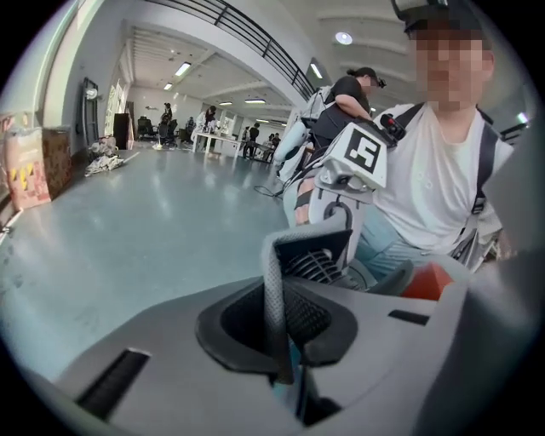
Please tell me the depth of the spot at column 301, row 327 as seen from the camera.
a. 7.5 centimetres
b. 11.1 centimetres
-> a
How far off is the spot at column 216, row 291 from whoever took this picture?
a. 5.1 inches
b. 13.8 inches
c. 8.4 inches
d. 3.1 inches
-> d
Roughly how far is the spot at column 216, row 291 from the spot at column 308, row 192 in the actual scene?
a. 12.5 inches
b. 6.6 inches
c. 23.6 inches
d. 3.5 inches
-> b
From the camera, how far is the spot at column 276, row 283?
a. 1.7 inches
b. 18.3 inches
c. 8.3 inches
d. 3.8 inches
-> d
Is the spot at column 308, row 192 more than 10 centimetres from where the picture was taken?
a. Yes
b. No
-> a
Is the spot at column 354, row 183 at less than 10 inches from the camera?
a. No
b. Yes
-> b
